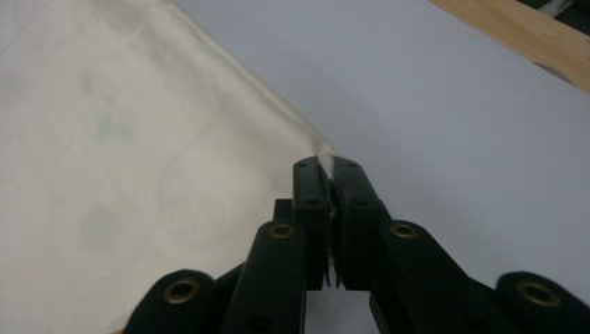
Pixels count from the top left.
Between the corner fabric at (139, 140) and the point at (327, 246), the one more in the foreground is the point at (327, 246).
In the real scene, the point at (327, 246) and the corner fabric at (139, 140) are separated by 135 mm, point to point.
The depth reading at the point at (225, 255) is 126 mm.
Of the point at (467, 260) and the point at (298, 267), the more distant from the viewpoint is the point at (467, 260).
